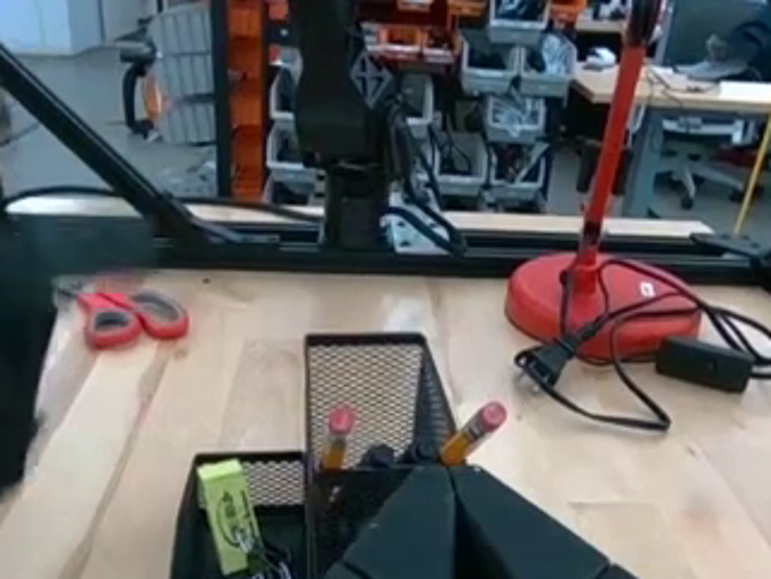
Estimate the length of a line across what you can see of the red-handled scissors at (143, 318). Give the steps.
Real span ~ 6.8 cm
Opposite edges: (88, 320), (186, 317)
Span in the image = sqrt((186 - 88)**2 + (320 - 317)**2) = 98 px
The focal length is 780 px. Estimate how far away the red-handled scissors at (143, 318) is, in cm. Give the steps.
Depth = focal length * real span / span in the image = 780 * 6.8 / 98 = 54.1 cm
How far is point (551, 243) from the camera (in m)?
0.71
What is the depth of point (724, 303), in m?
0.65
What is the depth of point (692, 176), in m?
3.55
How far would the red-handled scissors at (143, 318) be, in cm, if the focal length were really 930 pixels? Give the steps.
Depth = focal length * real span / span in the image = 930 * 6.8 / 98 = 64.5 cm
